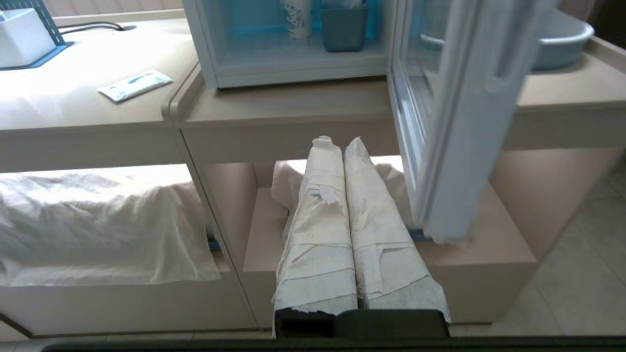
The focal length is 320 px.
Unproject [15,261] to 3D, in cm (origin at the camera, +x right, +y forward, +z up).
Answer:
(-88.8, 93.8, -25.2)

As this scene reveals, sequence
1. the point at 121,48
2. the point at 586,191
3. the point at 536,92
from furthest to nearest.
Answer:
the point at 121,48
the point at 586,191
the point at 536,92

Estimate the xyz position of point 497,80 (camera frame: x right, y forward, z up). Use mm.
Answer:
(123, 212, 65)

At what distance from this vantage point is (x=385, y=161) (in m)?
0.820

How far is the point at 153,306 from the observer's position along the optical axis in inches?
40.09

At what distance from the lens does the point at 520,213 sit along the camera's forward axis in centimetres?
93.6

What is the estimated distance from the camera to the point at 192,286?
3.067 feet

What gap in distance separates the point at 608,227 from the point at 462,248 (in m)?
1.048

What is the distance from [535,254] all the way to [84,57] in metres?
1.344

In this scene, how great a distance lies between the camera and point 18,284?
919mm

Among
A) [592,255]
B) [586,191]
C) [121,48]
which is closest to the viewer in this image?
[586,191]

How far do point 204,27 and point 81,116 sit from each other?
0.938 feet

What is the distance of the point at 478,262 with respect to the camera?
880mm

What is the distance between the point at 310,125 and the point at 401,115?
0.585 feet

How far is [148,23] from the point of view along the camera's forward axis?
42.02 inches

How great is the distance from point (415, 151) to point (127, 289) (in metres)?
0.965

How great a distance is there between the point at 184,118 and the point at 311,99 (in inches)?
9.05

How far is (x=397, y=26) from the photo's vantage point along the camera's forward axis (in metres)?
0.511

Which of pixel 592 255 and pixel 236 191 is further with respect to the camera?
pixel 592 255

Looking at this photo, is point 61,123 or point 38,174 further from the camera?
point 38,174

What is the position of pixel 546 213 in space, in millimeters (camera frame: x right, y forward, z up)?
(609, 825, -95)

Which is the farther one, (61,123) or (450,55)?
(61,123)

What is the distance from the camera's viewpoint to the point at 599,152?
655mm
